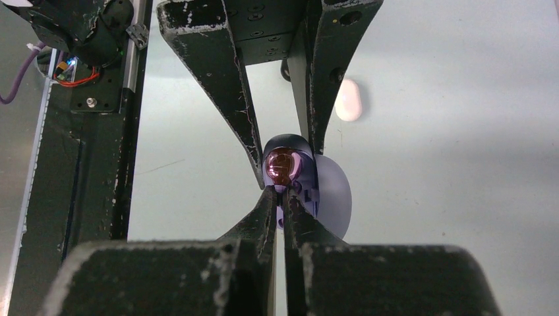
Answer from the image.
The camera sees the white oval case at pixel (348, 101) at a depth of 420 mm.
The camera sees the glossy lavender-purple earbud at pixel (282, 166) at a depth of 139 mm.
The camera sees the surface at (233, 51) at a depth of 105 mm.
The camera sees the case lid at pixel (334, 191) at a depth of 147 mm.
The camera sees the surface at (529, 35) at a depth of 480 mm.
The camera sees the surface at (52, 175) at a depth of 404 mm.
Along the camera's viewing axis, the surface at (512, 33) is 480 mm out.
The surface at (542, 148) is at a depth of 440 mm.
